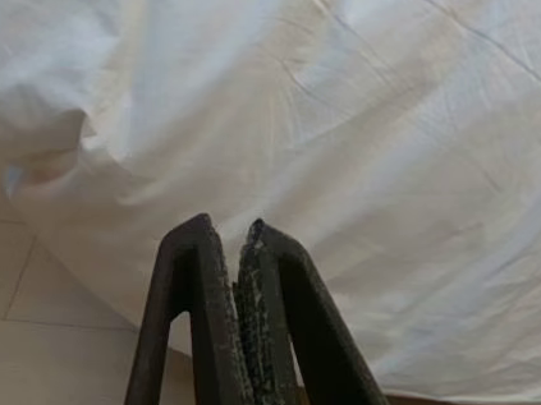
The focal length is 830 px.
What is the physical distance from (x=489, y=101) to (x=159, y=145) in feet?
0.82

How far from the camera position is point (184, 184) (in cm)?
66.5

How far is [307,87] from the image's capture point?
2.120 ft

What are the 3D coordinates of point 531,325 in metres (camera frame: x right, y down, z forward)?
(0.204, 0.099, 0.678)

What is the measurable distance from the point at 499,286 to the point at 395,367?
106 mm

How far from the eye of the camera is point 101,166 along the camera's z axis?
657mm

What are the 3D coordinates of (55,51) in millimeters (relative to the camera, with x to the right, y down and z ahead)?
(-172, -119, 655)

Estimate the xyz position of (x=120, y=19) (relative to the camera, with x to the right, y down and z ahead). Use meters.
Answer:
(-0.118, -0.140, 0.648)

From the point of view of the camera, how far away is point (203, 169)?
2.167 feet

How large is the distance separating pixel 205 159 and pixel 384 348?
0.713 ft

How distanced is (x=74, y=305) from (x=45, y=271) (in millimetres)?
86

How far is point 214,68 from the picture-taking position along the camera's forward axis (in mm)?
641

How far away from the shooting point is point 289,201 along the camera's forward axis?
66.9 centimetres

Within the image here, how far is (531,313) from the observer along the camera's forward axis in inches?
26.57

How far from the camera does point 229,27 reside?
2.096ft

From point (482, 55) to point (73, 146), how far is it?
320 mm

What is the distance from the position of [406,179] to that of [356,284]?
9.6 cm

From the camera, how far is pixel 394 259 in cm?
68.2
